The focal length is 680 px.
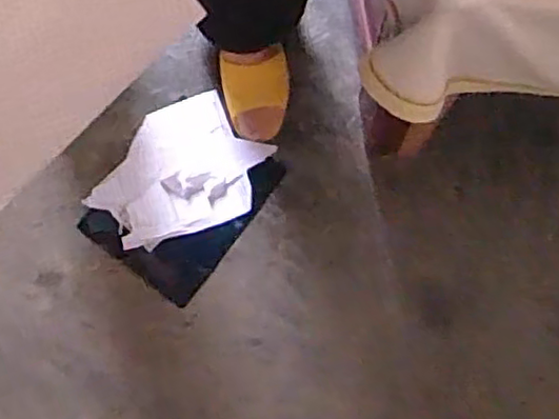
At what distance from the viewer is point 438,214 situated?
38.15 inches

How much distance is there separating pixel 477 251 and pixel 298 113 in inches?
12.63

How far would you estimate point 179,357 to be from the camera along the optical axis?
0.93 m

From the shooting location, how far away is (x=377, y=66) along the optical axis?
0.60 metres

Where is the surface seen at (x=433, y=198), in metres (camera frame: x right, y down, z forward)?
(0.219, -0.016, 0.969)

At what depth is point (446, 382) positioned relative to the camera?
36.50 inches

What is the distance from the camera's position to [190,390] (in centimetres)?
91.9

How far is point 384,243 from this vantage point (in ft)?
3.15

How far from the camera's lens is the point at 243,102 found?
0.96m

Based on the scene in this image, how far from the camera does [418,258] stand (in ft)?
3.15

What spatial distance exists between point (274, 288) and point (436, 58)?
0.46 metres

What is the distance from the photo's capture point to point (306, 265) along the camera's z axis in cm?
94.2

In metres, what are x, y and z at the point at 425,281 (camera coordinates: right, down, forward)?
(0.205, 0.101, 0.956)

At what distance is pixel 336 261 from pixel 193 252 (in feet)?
0.65

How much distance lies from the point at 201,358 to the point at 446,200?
0.41 metres

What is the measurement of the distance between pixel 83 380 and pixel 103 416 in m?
0.06

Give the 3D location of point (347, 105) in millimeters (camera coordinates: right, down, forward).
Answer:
(99, -149, 978)

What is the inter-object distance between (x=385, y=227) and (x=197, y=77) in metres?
0.35
